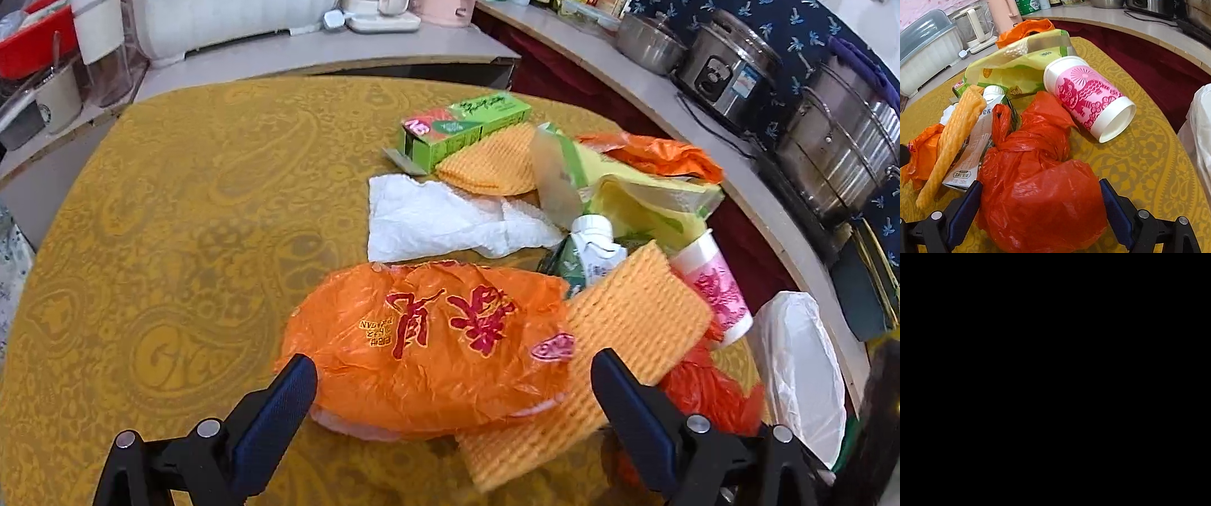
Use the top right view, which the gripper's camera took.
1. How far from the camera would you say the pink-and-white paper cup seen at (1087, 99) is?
around 5.3 in
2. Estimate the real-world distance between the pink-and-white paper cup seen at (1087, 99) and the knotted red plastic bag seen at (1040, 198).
around 3.6 in
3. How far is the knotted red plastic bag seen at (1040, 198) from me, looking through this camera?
around 3.0 in
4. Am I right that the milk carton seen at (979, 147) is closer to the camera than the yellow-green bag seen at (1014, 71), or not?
yes
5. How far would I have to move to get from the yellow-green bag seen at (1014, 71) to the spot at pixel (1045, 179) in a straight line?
around 5.6 in
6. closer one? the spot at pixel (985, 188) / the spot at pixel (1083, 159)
the spot at pixel (985, 188)
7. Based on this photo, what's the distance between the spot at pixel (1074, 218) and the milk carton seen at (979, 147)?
around 4.2 in
